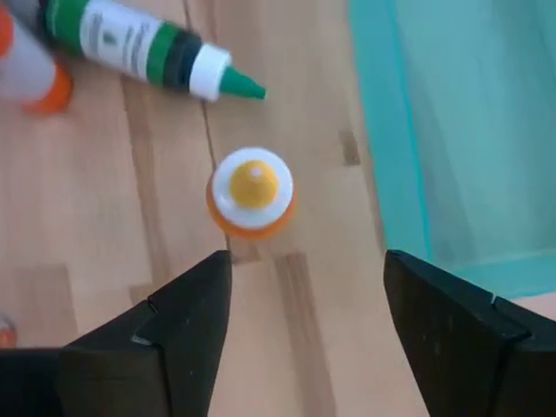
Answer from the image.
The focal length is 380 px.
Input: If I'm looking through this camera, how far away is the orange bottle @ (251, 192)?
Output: 12.0 cm
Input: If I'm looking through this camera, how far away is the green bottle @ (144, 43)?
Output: 18.9 cm
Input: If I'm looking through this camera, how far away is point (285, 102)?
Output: 22.6 cm
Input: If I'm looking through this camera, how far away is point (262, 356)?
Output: 21.0 cm
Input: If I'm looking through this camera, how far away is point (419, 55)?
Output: 23.6 cm
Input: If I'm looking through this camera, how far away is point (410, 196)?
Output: 22.7 cm
